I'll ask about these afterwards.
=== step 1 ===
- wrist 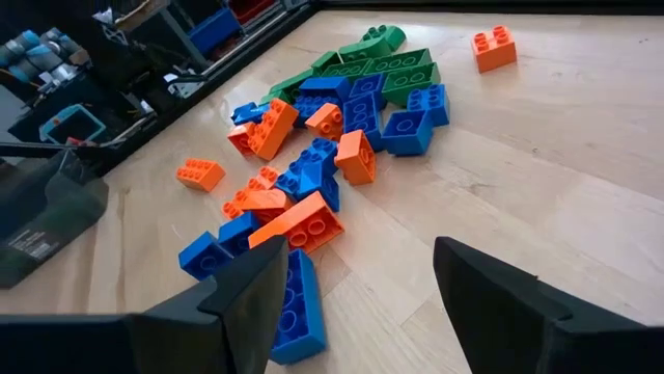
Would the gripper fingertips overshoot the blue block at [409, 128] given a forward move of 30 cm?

yep

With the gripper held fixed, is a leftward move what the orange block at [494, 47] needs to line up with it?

yep

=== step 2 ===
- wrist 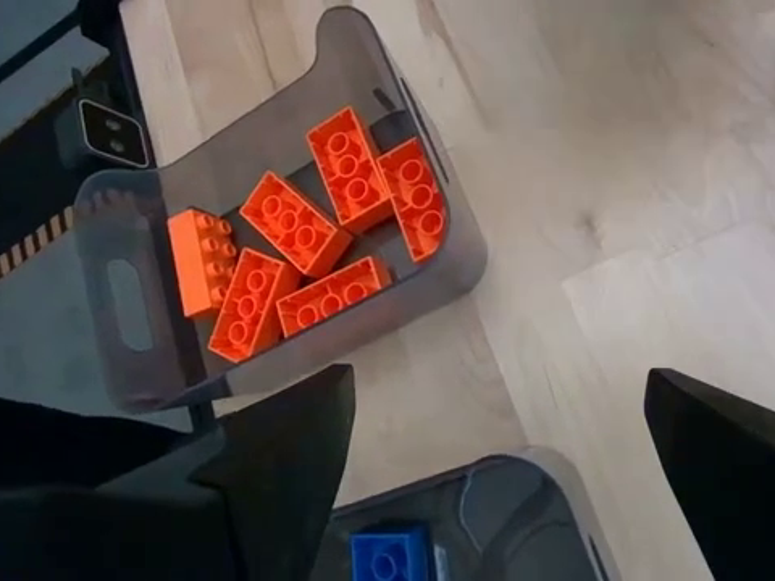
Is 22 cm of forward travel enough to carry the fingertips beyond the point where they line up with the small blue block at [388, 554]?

yep

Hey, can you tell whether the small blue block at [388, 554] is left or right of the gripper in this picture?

left

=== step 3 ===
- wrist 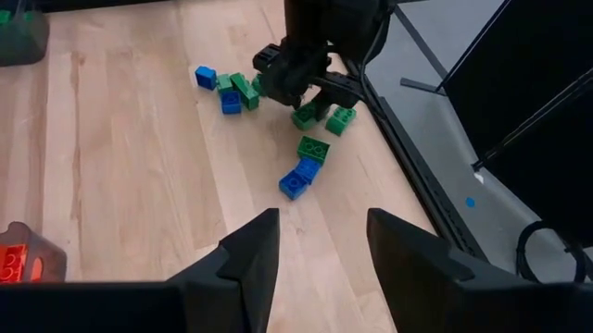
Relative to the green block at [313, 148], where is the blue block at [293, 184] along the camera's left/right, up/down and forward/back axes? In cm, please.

left 3.2 cm, down 5.6 cm, back 2.9 cm

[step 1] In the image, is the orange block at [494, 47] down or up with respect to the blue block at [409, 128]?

up

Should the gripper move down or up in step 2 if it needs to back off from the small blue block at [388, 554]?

up

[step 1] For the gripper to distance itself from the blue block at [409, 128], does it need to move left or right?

left

